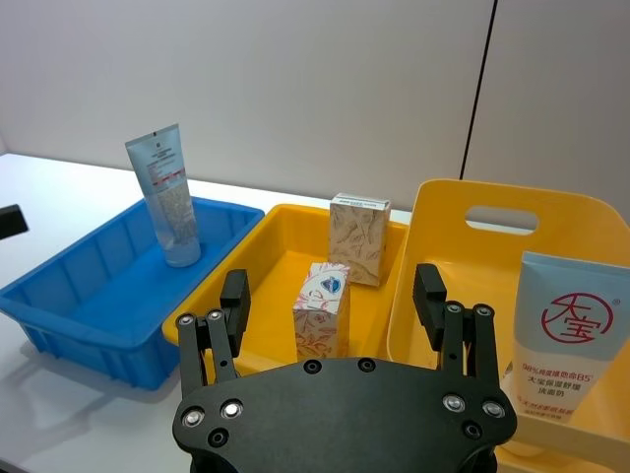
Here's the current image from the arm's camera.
Q: Give the depth of the surface at (289, 69) relative to the camera. Answer in cm. No need to be exact. Return JSON.
A: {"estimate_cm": 52}
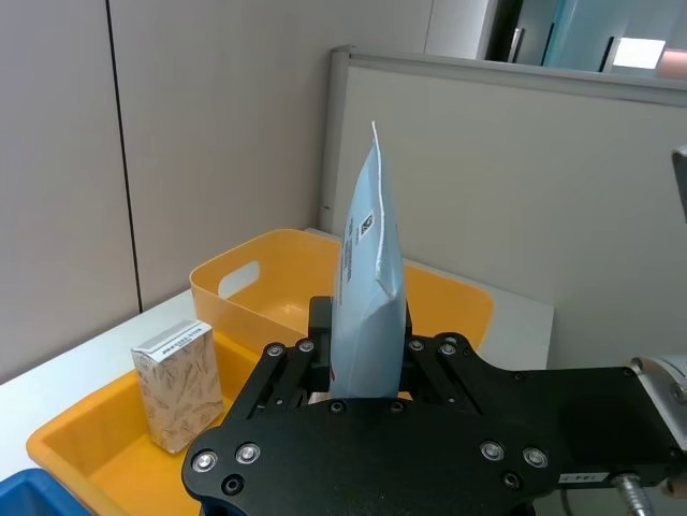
Q: Give the depth of the surface at (253, 118) relative to the camera. Answer in cm. No need to be exact. Return JSON.
A: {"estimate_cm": 58}
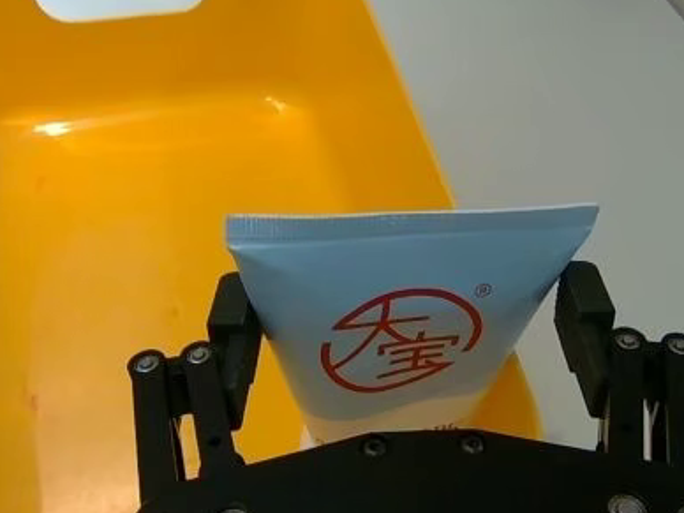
Q: Give the depth of the surface at (309, 492) relative to the camera. Answer in cm. No need to be exact. Return JSON.
A: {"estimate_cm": 12}
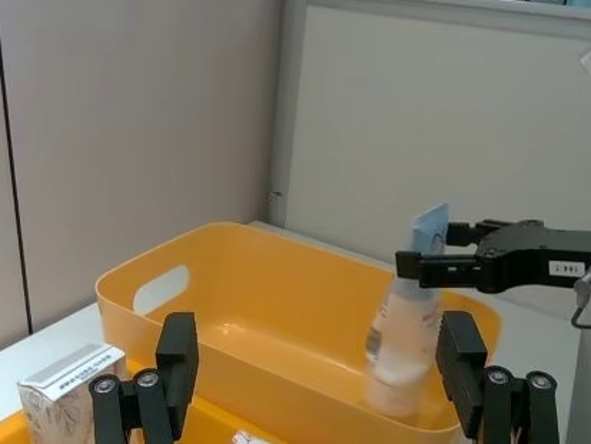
Q: Give the depth of the surface at (103, 211) relative to the camera. Answer in cm. No need to be exact. Return JSON.
A: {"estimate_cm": 56}
